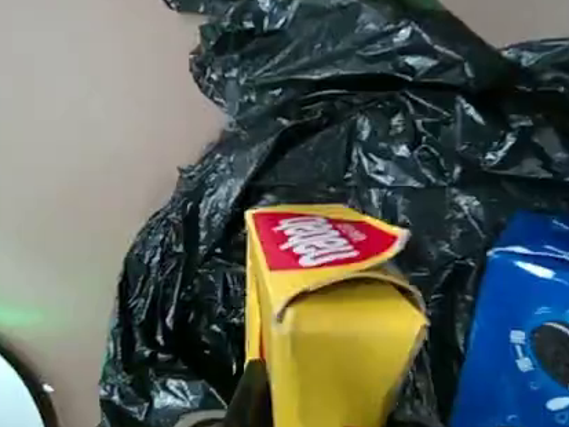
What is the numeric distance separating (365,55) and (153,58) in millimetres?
139

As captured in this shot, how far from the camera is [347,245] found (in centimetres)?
13.2

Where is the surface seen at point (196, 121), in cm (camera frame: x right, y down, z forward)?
(-4.7, -5.0, 29.9)

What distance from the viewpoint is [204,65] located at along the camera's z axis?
27.9 cm

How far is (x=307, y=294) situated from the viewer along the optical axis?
0.110 metres

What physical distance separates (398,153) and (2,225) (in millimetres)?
320

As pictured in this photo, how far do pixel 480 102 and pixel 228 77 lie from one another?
12.7cm

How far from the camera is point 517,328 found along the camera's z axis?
165mm

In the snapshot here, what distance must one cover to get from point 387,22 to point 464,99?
0.141 feet

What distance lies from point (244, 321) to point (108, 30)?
0.602 ft

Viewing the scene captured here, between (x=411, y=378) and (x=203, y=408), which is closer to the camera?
(x=411, y=378)

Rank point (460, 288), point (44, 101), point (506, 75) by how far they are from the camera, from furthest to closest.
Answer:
point (44, 101), point (460, 288), point (506, 75)

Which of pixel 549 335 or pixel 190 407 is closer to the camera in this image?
pixel 549 335

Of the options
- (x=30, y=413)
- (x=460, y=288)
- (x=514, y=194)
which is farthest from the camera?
(x=30, y=413)

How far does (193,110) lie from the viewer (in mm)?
298

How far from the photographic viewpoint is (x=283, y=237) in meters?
0.145

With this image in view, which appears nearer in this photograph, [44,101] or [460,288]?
[460,288]

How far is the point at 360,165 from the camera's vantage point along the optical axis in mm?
245

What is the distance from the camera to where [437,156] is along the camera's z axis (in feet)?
0.728

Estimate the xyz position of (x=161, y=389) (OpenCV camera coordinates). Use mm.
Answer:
(-67, 98, 305)

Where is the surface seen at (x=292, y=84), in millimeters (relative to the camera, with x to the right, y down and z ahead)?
(4, -59, 247)

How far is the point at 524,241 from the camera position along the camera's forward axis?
0.168 m

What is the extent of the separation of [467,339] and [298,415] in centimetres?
9.1
